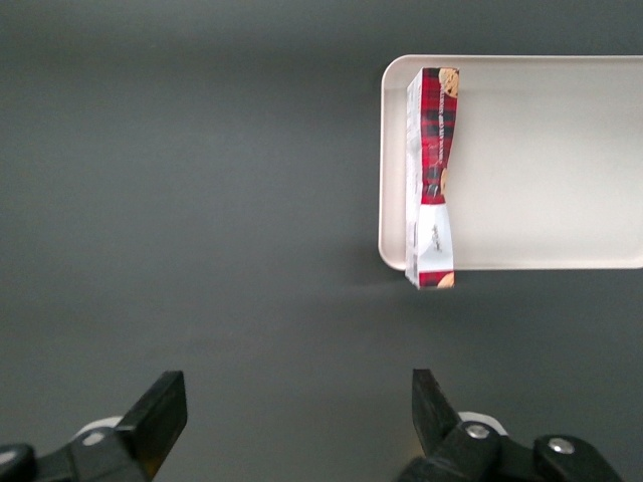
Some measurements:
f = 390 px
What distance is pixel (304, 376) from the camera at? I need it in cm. 50.4 centimeters
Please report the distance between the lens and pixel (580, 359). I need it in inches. 19.6 inches
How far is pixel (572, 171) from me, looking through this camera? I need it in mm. 464 millimeters
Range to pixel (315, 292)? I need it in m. 0.489 meters
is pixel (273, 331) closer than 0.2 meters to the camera no
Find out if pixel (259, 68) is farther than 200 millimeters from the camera yes
